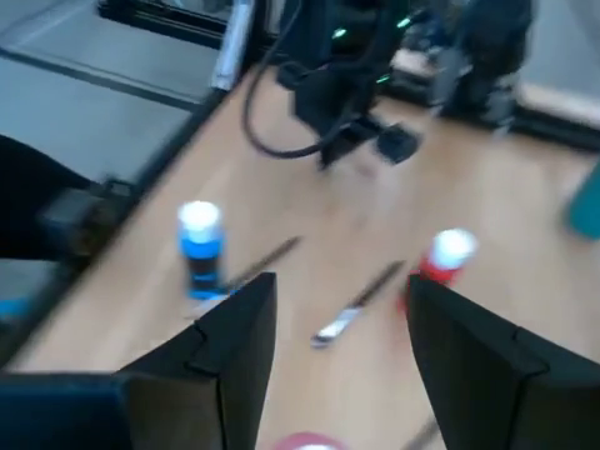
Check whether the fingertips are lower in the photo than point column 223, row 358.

no

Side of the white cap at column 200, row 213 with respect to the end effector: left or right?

left

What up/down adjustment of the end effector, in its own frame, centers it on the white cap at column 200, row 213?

down by 4.7 centimeters

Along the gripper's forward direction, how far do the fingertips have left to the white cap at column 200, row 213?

roughly 19.6 centimeters

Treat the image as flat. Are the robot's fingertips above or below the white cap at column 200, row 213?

below

